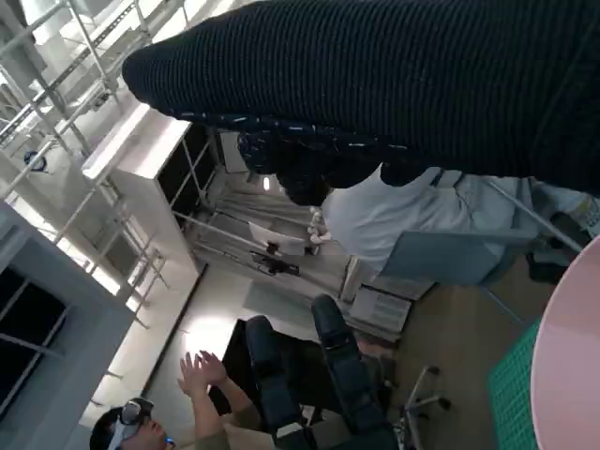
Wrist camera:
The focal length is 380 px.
### the depth at point column 266, row 17? Reply in plain English.
Depth: 2.9 inches.

### Tell me the distance between point column 266, row 17 and point column 550, row 51. Reply in plain English.
The distance is about 2.0 inches.

### How far does the camera sit from point column 257, row 108? Reply in plain English.
Its depth is about 3.0 inches.

### Camera-to-point column 259, row 84 range? Reply in plain English.
I'd say 2.9 inches.

